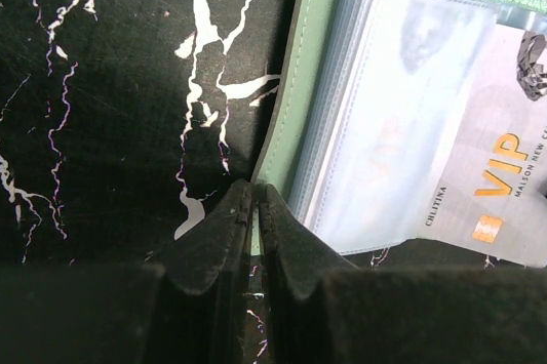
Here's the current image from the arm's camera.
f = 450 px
Prompt: How far left/right must the TCP travel to sit in line with the open holder at (x=295, y=93)?
Response: Right: 1.3cm.

Prompt: how far ahead of the gripper tips is the open holder at (x=295, y=93) along its axis
Response: 1.7cm.

